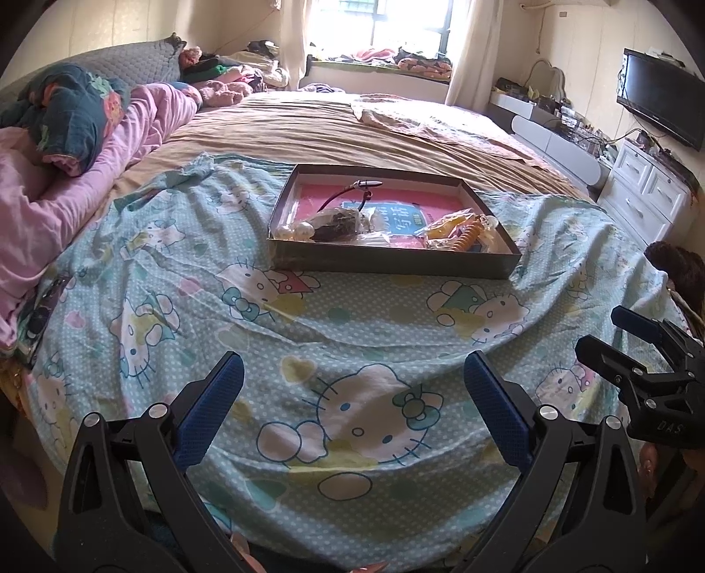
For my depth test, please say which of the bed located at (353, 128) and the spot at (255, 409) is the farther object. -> The bed located at (353, 128) sits farther back.
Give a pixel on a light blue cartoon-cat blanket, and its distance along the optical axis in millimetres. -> (353, 344), 227 mm
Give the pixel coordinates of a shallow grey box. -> (392, 260)
